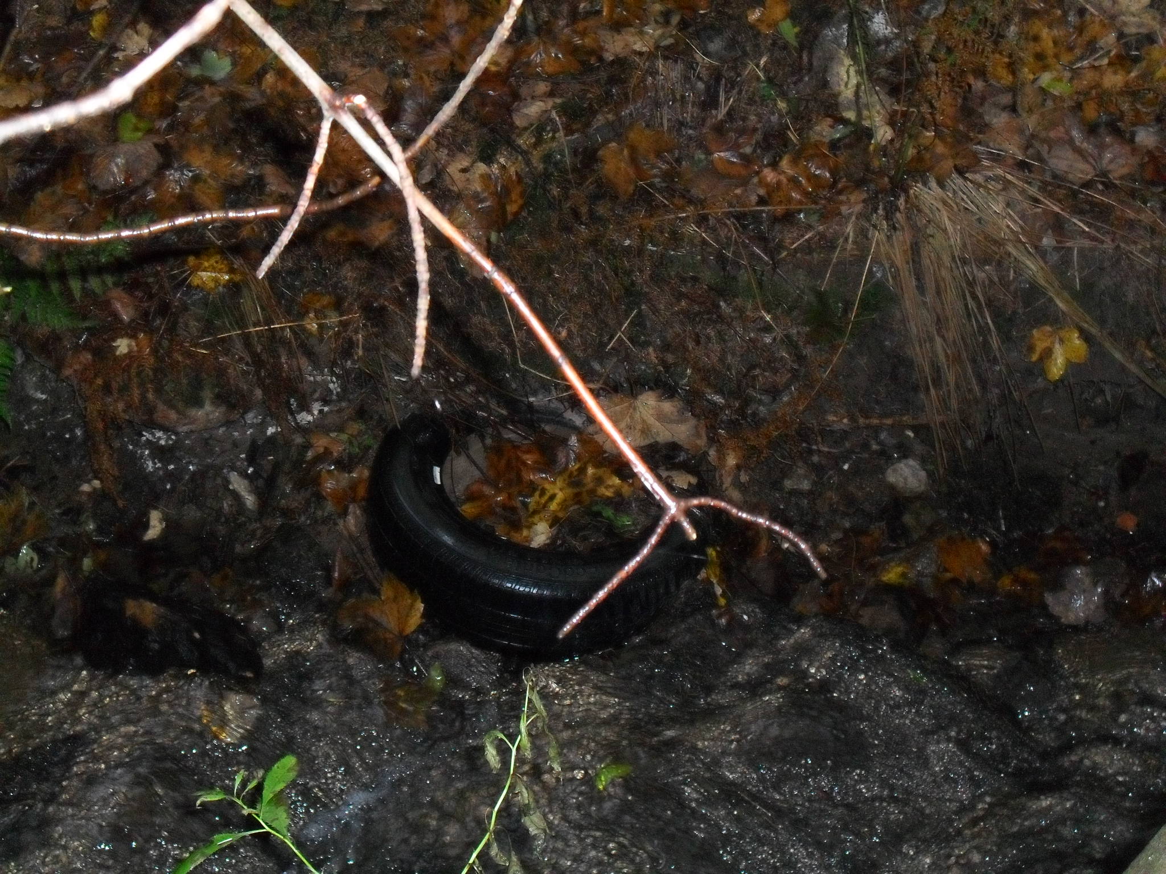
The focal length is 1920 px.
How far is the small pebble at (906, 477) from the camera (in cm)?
346.0
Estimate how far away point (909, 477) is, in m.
3.429
